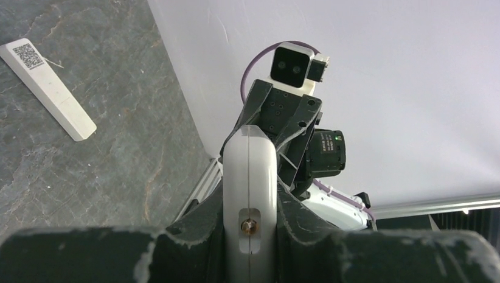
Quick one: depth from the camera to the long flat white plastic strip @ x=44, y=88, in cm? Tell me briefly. I'd estimate 35.9 cm.
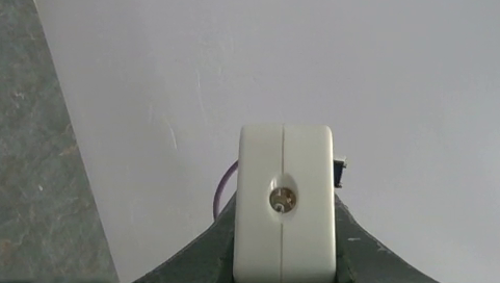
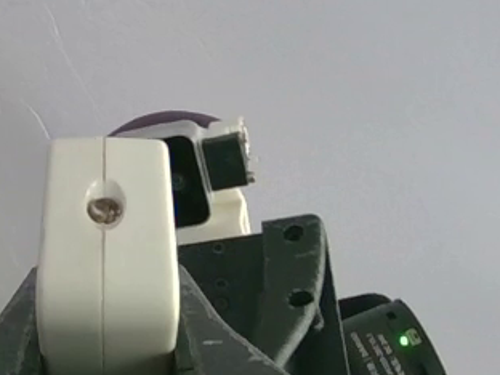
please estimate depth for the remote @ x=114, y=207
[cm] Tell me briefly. Close to 10.9 cm.
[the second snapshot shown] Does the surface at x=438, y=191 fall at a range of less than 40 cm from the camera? No.
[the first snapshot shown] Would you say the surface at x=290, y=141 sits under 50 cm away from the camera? Yes.
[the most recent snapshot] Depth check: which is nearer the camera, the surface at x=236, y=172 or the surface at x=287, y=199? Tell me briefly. The surface at x=236, y=172 is closer.
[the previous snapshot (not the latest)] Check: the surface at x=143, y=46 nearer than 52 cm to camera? No.
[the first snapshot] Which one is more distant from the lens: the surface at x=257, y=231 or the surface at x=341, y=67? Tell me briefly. Probably the surface at x=341, y=67.
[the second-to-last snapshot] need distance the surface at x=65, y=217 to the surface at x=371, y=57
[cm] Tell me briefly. I get 59.9 cm.
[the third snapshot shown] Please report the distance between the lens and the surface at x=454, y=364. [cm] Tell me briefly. Somewhere near 86.9 cm.
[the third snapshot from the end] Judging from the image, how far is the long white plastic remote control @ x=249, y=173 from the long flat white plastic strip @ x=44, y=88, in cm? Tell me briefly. Around 40.0 cm.
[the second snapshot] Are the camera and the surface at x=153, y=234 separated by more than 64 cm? Yes.
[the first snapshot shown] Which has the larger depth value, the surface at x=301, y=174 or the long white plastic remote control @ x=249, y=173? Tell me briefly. Looks like the surface at x=301, y=174.
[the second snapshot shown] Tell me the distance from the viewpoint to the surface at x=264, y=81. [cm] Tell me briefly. About 85.5 cm.
